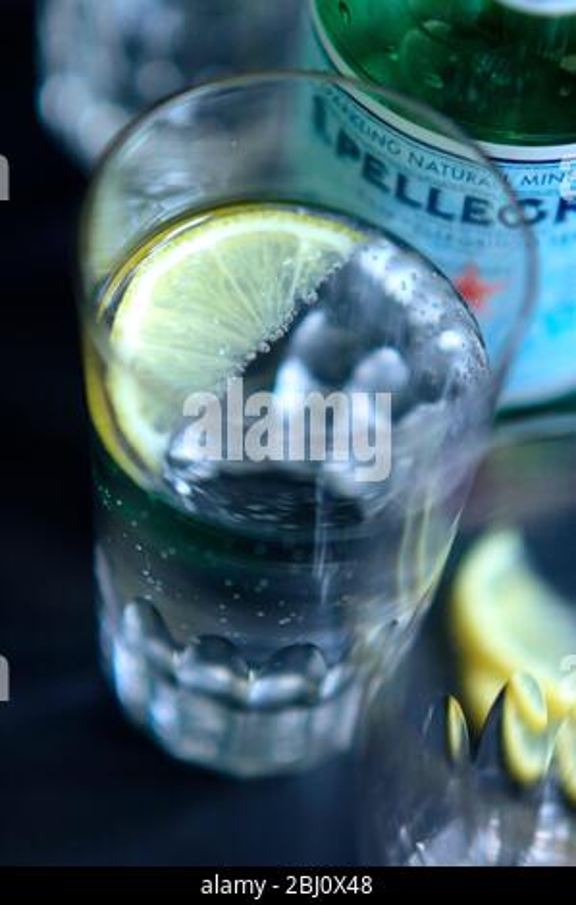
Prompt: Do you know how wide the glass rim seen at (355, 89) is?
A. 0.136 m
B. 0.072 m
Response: B

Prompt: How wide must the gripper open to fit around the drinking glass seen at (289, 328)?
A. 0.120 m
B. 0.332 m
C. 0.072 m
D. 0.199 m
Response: C

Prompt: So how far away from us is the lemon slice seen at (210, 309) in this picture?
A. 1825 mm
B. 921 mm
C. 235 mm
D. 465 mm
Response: D

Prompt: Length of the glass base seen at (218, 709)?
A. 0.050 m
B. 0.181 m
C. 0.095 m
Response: A

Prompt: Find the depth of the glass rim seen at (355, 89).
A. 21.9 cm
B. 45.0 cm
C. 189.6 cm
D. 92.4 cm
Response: B

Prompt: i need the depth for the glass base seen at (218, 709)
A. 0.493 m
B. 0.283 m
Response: A

